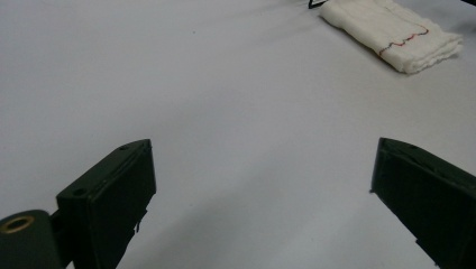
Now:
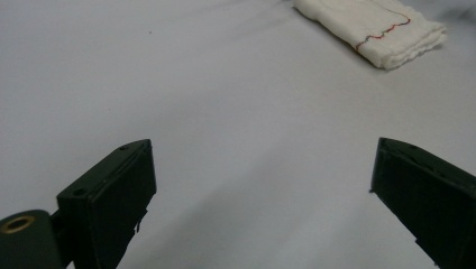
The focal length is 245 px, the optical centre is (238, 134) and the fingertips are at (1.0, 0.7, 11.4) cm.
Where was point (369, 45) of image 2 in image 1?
[392, 51]
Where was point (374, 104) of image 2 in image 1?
[397, 104]
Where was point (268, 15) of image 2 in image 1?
[297, 22]
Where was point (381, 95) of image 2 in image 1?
[403, 96]
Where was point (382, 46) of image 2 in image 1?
[404, 52]
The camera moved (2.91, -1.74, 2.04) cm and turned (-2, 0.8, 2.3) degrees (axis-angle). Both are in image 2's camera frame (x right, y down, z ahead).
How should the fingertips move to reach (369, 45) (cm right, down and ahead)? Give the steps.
Match in image 1: (392, 51)
Lens distortion: small
Corrected for the turn = (392, 51) rotated by (2, -0.8, -2.3) degrees = (386, 36)
Parallax in x = 386 - 369 = 17 px
Pixels from centre = 386 - 238 = 148 px
Depth = (focal length * move right - pixels from centre * move ahead) / parallax = (245 * 2.91 - 148 * 2.04) / 17 = (712.95 - 301.92) / 17 = 411.03 / 17 = 24.2 cm
Right of the camera: about 13.1 cm
Down from the camera: about -8.9 cm
Offset = (right, down, depth) - fingertips = (13.1, -8.9, 24.2) - (1.0, 0.7, 11.4) = (12.1, -9.6, 12.8) cm
Between the fingers? no
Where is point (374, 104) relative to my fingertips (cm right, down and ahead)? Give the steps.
Match in image 1: (397, 104)
Lens distortion: small
Corrected for the turn = (397, 104) rotated by (2, -0.8, -2.3) degrees = (392, 89)
Parallax in x = 392 - 374 = 18 px
Pixels from centre = 392 - 238 = 154 px
Depth = (focal length * move right - pixels from centre * move ahead) / parallax = (245 * 2.91 - 154 * 2.04) / 18 = (712.95 - 314.16) / 18 = 398.79 / 18 = 22.2 cm
Right of the camera: about 12.5 cm
Down from the camera: about -2.7 cm
Offset = (right, down, depth) - fingertips = (12.5, -2.7, 22.2) - (1.0, 0.7, 11.4) = (11.5, -3.4, 10.8) cm
Between the fingers? no
